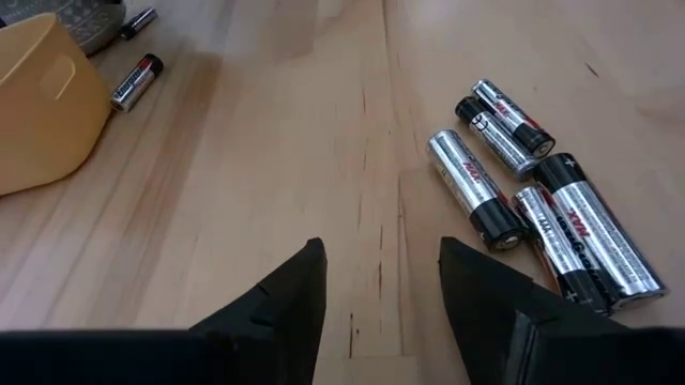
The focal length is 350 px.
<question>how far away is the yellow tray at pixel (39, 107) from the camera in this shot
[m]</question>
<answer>0.19 m.</answer>
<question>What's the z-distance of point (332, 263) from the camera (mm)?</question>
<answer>130 mm.</answer>
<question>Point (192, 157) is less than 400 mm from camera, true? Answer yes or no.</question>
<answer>Yes.</answer>
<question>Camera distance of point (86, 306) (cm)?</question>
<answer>15 cm.</answer>
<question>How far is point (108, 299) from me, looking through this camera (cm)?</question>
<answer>15 cm.</answer>
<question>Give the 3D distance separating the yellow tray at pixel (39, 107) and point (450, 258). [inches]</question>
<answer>9 in.</answer>
